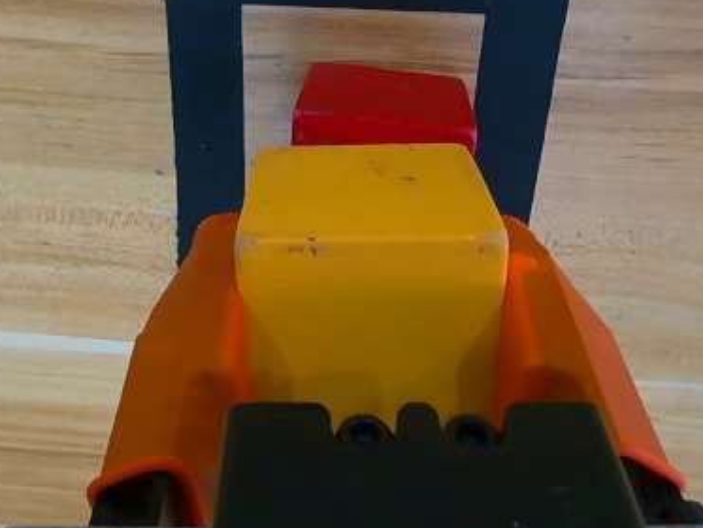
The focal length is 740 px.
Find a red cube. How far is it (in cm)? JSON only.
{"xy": [347, 104], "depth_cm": 16.6}
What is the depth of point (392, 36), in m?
0.190
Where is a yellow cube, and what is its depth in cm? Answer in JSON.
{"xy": [374, 246], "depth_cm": 11.7}
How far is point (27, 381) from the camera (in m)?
0.249
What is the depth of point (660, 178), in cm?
20.2
